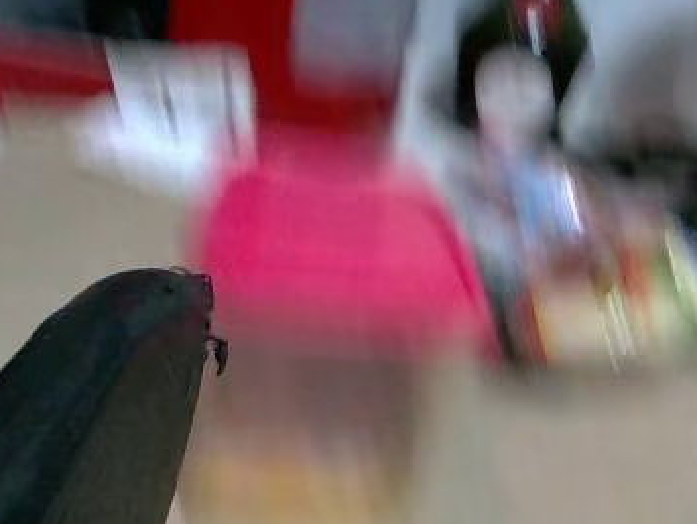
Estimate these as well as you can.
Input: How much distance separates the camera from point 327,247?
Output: 17.9 centimeters.
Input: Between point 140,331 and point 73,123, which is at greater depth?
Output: Point 73,123.
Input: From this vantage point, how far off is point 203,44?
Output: 43.0 centimeters.
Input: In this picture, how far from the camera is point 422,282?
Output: 17.1 centimeters.
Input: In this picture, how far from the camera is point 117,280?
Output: 8.7 centimeters.
